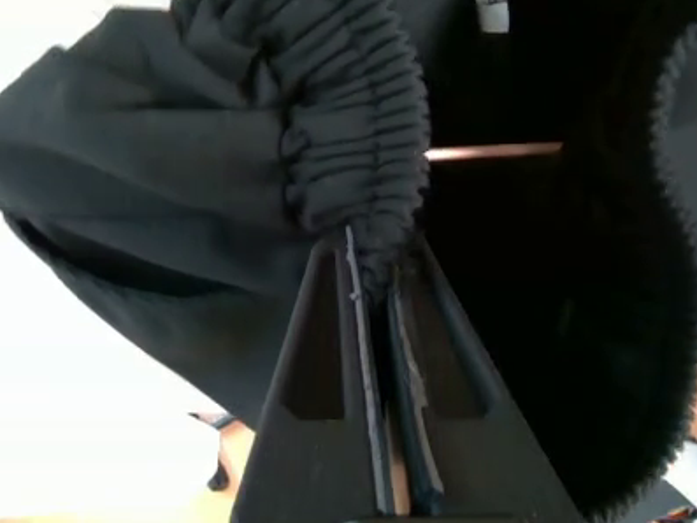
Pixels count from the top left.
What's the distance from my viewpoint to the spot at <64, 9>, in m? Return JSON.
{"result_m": 0.440}
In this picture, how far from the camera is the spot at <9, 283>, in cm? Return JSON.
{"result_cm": 38.6}
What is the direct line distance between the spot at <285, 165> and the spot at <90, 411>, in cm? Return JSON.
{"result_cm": 39.3}
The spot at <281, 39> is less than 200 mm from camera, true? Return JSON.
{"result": true}
